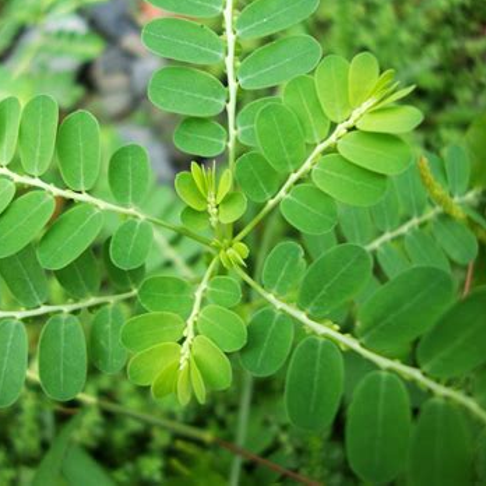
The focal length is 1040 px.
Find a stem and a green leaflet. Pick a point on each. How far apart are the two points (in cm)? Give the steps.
Stem: at (74, 196), depth ≈ 12.5 cm
Green leaflet: at (314, 384), depth ≈ 11.4 cm
Difference across the image ≈ 3.5 cm
Depth difference = 12.5 - 11.4 = 1.1 cm
Distance = sqrt(difference across the image^2 + depth difference^2) = sqrt(3.5^2 + 1.1^2) = 3.7 cm
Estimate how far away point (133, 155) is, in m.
0.127
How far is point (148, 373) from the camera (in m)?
0.120
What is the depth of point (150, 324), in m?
0.121
